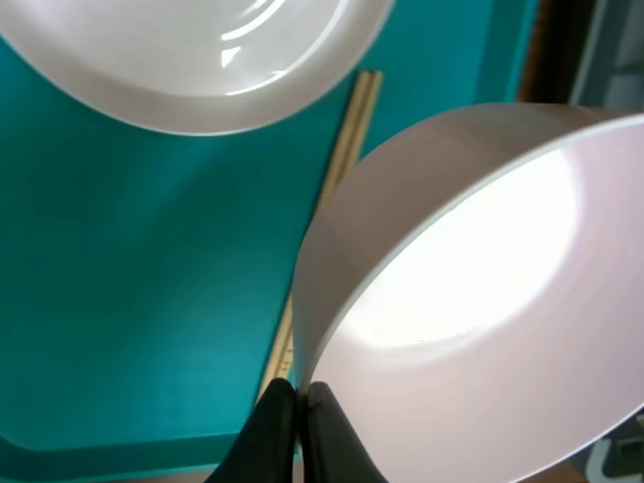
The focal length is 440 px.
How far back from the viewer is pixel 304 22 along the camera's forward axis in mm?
209

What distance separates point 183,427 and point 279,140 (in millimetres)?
192

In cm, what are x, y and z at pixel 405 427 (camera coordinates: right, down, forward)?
(2.6, 6.0, 14.2)

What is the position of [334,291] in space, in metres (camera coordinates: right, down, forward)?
(0.002, 0.009, 0.080)

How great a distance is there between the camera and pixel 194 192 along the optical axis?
0.23m

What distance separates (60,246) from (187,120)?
0.313 feet

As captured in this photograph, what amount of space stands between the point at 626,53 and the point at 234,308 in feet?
0.76

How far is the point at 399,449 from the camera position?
0.14m

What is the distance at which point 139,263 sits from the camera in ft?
0.77

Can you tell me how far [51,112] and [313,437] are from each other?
0.20 m

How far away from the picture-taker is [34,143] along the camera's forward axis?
0.20 metres

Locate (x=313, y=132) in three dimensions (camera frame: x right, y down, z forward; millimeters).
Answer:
(-5, -57, 233)

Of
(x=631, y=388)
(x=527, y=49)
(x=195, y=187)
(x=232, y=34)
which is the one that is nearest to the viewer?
(x=631, y=388)

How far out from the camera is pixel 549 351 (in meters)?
0.15

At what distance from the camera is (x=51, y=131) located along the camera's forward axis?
201 millimetres

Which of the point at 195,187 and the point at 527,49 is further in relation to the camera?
the point at 527,49

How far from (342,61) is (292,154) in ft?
0.17

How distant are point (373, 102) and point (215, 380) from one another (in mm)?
188

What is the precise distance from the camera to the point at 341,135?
0.23m

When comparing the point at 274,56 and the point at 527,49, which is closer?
the point at 274,56

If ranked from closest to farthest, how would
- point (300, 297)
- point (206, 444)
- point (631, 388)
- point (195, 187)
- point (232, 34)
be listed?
point (300, 297), point (631, 388), point (232, 34), point (195, 187), point (206, 444)

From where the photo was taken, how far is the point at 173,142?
0.22 metres

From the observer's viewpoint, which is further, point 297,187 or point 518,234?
point 297,187
